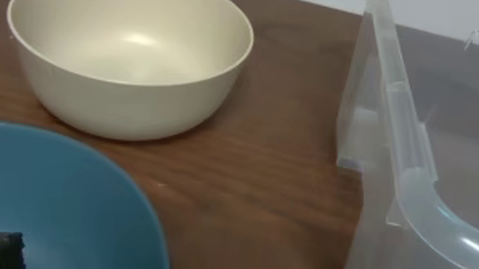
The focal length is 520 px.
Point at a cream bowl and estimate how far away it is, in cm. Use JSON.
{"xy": [135, 40], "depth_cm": 43.9}
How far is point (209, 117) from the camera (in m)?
0.395
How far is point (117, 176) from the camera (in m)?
0.257
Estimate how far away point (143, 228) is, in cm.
24.0
